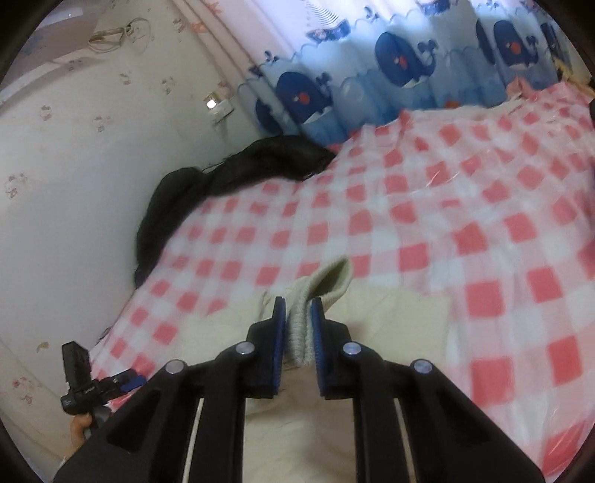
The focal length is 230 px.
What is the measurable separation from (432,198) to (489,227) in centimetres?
14.9

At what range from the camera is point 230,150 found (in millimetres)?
1006

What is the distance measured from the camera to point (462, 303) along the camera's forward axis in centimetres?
23.4

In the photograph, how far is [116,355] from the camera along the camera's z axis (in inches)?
15.48

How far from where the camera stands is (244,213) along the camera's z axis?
2.262ft

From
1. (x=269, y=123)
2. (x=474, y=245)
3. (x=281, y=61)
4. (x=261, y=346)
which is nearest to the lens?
(x=261, y=346)

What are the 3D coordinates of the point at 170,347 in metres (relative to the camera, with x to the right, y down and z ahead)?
(-0.304, 0.237, 0.441)

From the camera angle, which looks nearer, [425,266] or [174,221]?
[425,266]

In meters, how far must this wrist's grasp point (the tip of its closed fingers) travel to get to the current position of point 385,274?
0.26

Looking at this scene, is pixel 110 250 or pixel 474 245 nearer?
pixel 474 245

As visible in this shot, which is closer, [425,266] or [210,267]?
[425,266]

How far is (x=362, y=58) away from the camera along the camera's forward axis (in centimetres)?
56.7

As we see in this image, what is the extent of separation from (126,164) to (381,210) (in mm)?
1020

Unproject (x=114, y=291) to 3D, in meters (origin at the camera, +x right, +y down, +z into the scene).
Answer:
(-0.707, 0.168, 0.649)

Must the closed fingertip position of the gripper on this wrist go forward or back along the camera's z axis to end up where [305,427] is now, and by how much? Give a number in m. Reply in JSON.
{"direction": "forward", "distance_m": 0.063}

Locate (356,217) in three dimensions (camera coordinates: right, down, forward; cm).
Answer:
(12.9, -6.8, 49.2)

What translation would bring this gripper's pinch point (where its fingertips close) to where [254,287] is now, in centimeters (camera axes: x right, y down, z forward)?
(-10.1, 5.3, 37.8)

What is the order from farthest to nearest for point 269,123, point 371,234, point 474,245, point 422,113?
point 269,123 > point 422,113 > point 371,234 > point 474,245

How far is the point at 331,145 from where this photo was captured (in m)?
0.83

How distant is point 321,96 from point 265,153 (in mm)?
321

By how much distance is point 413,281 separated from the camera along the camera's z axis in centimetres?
31.0

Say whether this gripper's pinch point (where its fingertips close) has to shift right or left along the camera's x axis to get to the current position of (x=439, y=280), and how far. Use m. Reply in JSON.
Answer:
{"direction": "right", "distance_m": 0.202}

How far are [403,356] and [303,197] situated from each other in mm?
532

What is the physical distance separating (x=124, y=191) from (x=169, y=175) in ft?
0.72

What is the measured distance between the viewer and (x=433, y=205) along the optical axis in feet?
1.27

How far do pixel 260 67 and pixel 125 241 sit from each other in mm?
851

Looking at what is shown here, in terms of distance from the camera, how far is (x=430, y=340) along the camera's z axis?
0.20 metres
